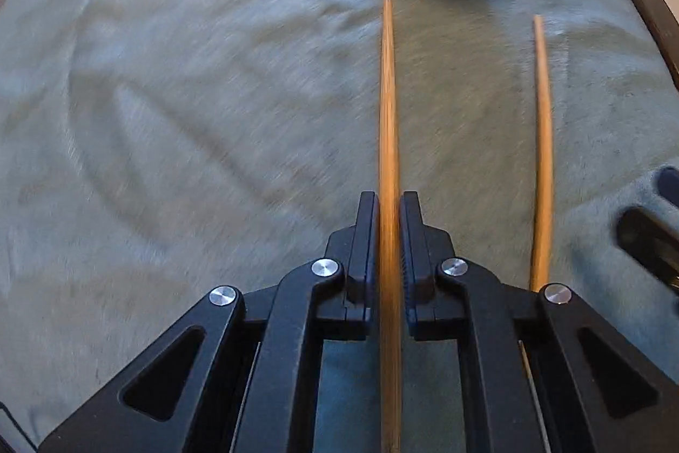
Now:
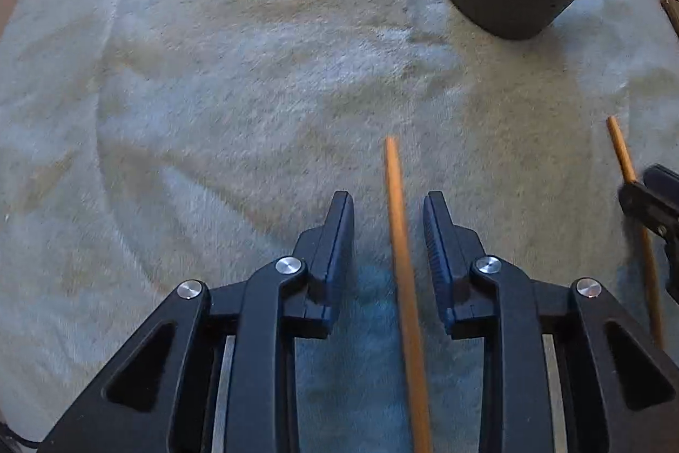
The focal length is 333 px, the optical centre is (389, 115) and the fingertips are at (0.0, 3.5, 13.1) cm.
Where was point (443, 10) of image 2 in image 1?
out of view
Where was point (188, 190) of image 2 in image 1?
[140, 111]
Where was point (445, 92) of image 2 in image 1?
[361, 26]
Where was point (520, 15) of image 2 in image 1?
out of view
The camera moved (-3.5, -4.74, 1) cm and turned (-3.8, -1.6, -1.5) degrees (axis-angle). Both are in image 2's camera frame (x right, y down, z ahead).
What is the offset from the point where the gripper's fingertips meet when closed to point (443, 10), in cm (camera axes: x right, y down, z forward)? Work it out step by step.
Match in image 1: out of view, so can't triangulate
Depth by eye ≈ 17.6 cm
Right of the camera ≈ 3.0 cm
Down from the camera ≈ -5.8 cm
From the fingertips = (right, down, depth) - fingertips = (3.0, -5.8, 17.6) - (0.0, 3.5, 13.1) = (3.0, -9.3, 4.5) cm
If I closed now, would that point be between the fingertips? no
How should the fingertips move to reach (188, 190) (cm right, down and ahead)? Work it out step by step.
Match in image 1: (140, 111)
Lens distortion: too large to triangulate
Depth by eye ≈ 11.5 cm
Right of the camera ≈ -8.2 cm
Down from the camera ≈ 3.0 cm
From the fingertips = (right, down, depth) - fingertips = (-8.2, 3.0, 11.5) - (0.0, 3.5, 13.1) = (-8.2, -0.5, -1.6) cm
If I closed now, would that point be between the fingertips? no
